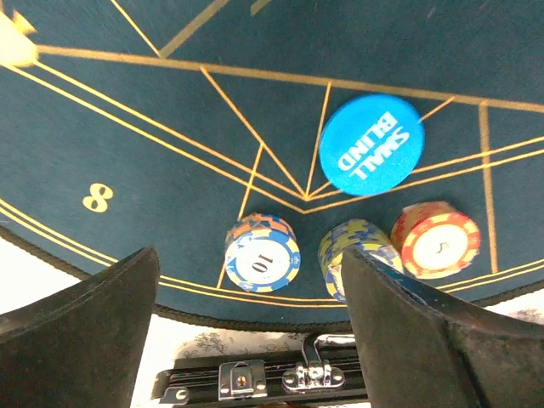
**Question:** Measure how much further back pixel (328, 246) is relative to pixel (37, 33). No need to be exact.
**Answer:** 2 inches

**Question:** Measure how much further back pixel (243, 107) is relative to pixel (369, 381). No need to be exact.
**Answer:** 2 inches

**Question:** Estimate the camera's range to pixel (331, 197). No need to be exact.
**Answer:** 8 inches

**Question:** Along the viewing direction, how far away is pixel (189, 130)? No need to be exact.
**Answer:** 7 inches

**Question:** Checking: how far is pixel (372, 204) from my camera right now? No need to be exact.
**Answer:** 8 inches

